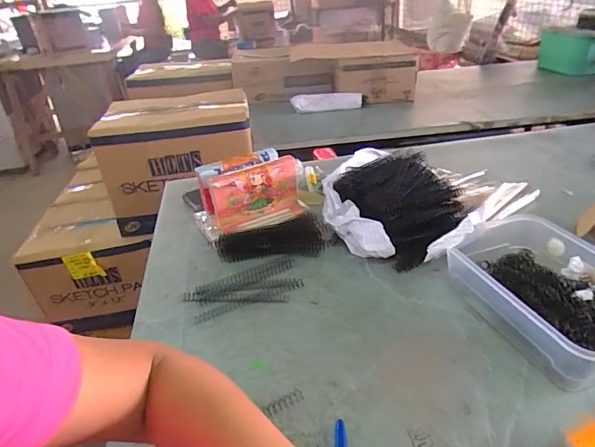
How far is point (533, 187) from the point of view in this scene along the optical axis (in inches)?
31.13

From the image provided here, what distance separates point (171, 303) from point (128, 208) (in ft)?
3.08

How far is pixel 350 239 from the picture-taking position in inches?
26.01

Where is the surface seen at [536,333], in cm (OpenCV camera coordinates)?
(24.8, 11.5, 42.7)

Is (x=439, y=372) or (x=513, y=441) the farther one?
(x=439, y=372)

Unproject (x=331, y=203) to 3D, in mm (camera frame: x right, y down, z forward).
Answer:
(53, -32, 650)

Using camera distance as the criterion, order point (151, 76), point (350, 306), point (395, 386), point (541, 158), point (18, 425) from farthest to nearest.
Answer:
1. point (151, 76)
2. point (541, 158)
3. point (350, 306)
4. point (395, 386)
5. point (18, 425)

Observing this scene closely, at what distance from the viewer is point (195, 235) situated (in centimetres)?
74.1

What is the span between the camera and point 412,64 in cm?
179.3

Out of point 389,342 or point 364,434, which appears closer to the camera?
point 364,434

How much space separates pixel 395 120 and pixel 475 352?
1.26 meters

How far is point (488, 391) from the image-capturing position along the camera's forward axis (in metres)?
0.43

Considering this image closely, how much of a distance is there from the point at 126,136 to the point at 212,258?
2.604 feet

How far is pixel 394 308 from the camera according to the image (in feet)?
1.81

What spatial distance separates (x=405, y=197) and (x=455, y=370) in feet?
0.86

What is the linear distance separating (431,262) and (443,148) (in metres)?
0.51

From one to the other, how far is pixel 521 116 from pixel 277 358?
1.57m

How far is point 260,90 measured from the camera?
2.07 metres

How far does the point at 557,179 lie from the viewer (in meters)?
0.85

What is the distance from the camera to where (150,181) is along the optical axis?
1.37 meters

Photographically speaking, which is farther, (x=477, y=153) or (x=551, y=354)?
(x=477, y=153)

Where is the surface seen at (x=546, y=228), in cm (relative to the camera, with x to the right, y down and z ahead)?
(34.8, 0.7, 57.6)

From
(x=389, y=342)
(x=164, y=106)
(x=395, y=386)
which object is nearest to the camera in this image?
(x=395, y=386)
